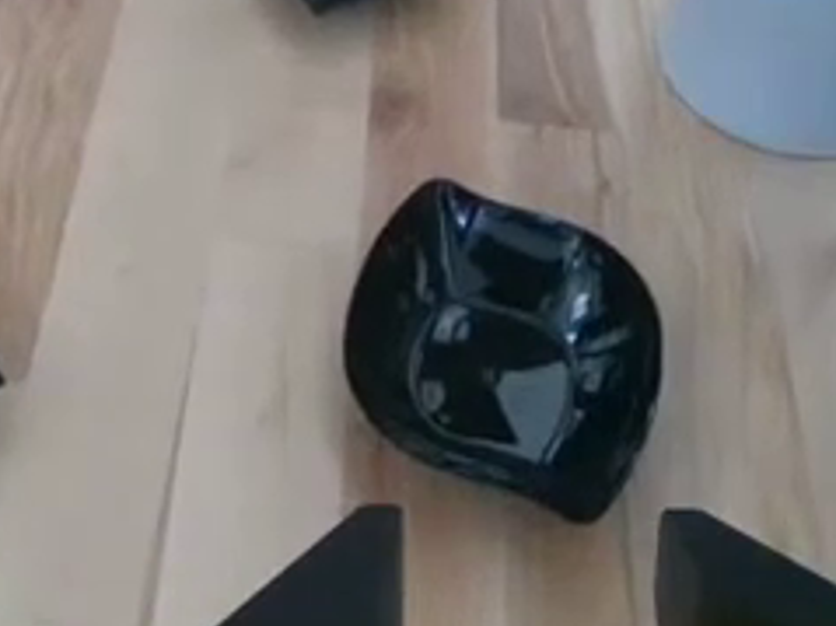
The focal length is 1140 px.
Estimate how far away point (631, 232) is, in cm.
36.2
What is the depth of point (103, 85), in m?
0.369
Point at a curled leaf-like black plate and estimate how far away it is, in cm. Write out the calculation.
Pixel: (505, 333)
Edges: (354, 287), (654, 404)
Apparent size = sqrt((654 - 354)^2 + (404 - 287)^2) = 322 px
Physical size: about 8.6 cm
Distance from the camera = focal length * physical size / apparent size = 1140 * 8.6 / 322 = 30.4 cm
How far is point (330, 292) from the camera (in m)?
0.336
